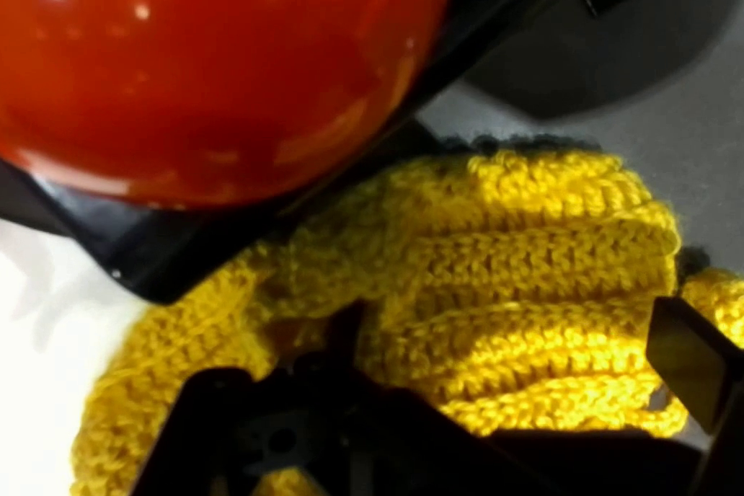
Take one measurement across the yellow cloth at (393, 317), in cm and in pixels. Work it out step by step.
Physical size: about 18.7 cm
Edges: (111, 360), (676, 276)
Size in pixels = sqrt((676 - 111)^2 + (360 - 276)^2) = 571 px
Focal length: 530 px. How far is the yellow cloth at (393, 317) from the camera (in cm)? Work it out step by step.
Distance from the camera = focal length * physical size / size in pixels = 530 * 18.7 / 571 = 17.4 cm
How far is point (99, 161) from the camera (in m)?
0.081
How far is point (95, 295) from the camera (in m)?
0.182
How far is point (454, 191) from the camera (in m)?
0.164
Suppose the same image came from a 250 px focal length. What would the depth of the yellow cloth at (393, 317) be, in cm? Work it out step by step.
Distance from the camera = focal length * physical size / size in pixels = 250 * 18.7 / 571 = 8.2 cm
